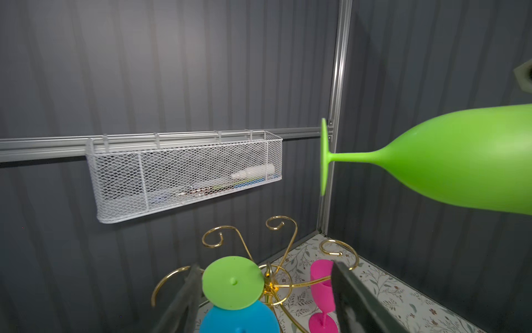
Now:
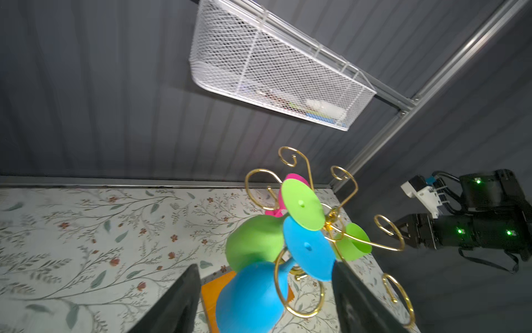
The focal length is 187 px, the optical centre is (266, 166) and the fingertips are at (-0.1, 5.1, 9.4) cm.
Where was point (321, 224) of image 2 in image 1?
[258, 292]
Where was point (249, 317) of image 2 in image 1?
out of view
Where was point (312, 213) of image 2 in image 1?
[249, 284]
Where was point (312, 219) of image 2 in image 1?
[247, 292]
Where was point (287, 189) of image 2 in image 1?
[213, 273]
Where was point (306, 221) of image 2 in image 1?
[237, 300]
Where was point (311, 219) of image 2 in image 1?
[246, 292]
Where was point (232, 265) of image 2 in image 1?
out of view
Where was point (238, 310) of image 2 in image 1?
out of view
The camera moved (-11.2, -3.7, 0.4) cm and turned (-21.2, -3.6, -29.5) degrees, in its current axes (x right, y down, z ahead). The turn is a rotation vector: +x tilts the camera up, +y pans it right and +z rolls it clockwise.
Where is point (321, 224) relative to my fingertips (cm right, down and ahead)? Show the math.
Same point in image 1: (258, 292)
Lens distortion: small
Corrected for the turn = (258, 292) rotated by (21.2, 3.6, 29.5) degrees = (234, 197)
Parallax in x = 234 - 321 = -87 px
Pixels from centre = 234 - 266 = -32 px
Depth = (focal length * move right - pixels from centre * move ahead) / parallax = (187 * (-11.2) - (-32) * 0.4) / (-87) = (-2094.4 - (-12.8)) / (-87) = -2081.6 / (-87) = 23.9 cm
Right of the camera: about 7.0 cm
Down from the camera: about 7.0 cm
Offset = (right, down, depth) - fingertips = (7.0, 7.0, 23.9) - (-0.1, 5.1, 9.4) = (7.1, 1.9, 14.5) cm
Is that point where the fingertips would close? no
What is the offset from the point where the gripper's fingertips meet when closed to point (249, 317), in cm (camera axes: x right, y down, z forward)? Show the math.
Same point in image 1: out of view, so can't triangulate
Depth: about 22.6 cm
Right of the camera: about -2.0 cm
Down from the camera: about 17.2 cm
Offset = (right, down, depth) - fingertips = (-2.0, 17.2, 22.6) - (-0.1, 5.1, 9.4) = (-1.9, 12.1, 13.2) cm
Is that point where the fingertips would close? no
